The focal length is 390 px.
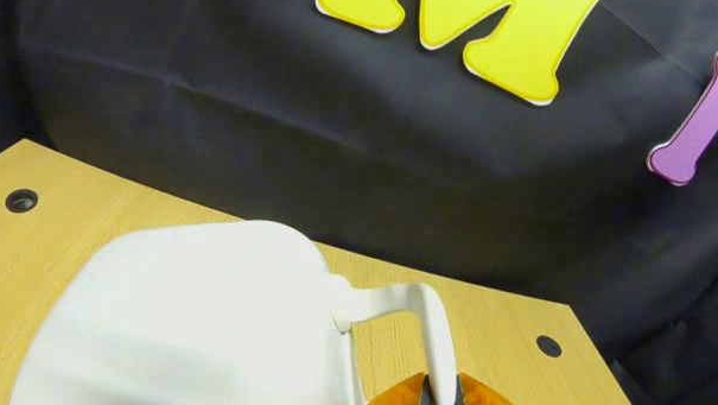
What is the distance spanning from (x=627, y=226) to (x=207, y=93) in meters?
0.701

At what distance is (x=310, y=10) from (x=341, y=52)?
0.076 m

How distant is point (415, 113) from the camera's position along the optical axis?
460mm

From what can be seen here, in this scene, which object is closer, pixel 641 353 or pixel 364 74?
pixel 364 74

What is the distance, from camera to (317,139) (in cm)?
48.1

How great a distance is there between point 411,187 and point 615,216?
35.5 cm

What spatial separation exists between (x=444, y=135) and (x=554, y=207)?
0.221 m

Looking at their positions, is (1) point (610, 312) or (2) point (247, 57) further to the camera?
(1) point (610, 312)

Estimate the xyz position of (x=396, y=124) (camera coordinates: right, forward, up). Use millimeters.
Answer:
(45, 468, 113)

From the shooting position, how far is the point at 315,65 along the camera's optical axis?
0.437 m

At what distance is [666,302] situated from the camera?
55.5 cm

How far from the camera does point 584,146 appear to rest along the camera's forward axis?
467mm

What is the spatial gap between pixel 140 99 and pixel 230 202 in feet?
0.729

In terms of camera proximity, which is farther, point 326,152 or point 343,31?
point 326,152

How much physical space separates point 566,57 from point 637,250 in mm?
429

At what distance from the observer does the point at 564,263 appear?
0.576 metres

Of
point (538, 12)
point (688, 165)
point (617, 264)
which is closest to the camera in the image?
point (538, 12)

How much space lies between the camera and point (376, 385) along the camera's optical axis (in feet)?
1.199

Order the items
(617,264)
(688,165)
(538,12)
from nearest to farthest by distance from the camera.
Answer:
(538,12)
(688,165)
(617,264)

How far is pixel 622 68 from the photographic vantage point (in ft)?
1.329

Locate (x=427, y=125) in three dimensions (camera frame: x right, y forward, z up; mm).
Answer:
(85, 467, 113)

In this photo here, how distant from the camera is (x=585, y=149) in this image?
1.535 feet

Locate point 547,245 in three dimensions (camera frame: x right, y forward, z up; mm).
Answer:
(307, 556, -79)
